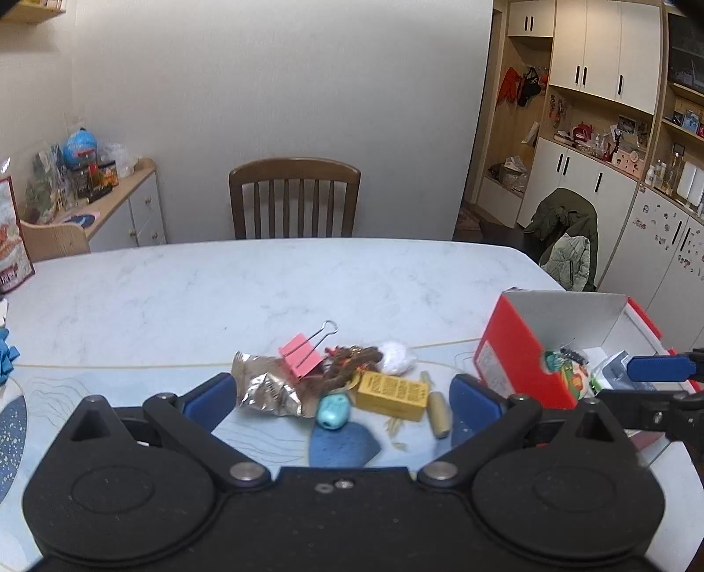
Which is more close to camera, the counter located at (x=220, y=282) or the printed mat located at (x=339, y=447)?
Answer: printed mat
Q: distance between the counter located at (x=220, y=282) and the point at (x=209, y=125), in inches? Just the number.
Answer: 31.7
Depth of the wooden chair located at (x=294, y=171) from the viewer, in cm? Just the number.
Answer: 104.0
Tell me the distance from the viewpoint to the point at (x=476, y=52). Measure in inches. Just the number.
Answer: 38.0
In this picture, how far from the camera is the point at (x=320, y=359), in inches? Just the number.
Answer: 12.9
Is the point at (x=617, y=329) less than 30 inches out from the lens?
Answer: yep
